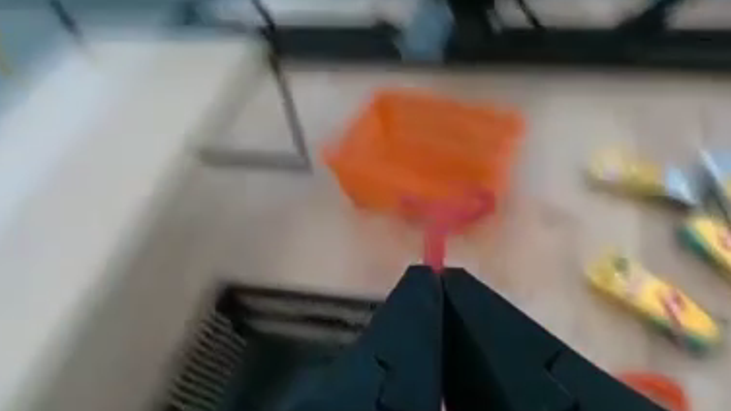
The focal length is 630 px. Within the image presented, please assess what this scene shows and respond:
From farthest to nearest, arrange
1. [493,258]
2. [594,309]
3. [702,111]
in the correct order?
[702,111], [493,258], [594,309]

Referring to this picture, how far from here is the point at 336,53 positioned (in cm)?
76.2

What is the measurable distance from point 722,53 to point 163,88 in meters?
0.566

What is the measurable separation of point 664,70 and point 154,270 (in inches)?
22.06

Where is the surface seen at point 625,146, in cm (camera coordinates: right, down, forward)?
(24.9, -5.7, 59.5)

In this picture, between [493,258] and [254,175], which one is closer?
[493,258]

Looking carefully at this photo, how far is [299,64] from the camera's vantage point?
2.540 ft

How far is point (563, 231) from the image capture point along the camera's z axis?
1.742ft

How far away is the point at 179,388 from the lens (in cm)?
41.9

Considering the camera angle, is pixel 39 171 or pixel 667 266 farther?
pixel 667 266

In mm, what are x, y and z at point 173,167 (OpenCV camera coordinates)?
(-129, -26, 422)

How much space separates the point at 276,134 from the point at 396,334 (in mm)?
616

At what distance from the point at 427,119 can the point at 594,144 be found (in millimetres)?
165

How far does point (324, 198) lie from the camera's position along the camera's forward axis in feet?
1.967

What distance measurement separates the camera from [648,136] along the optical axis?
599mm

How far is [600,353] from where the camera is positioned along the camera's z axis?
1.468ft

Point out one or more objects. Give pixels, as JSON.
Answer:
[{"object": "thin red rubber band", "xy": [439, 223]}]

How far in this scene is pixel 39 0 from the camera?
9.464ft
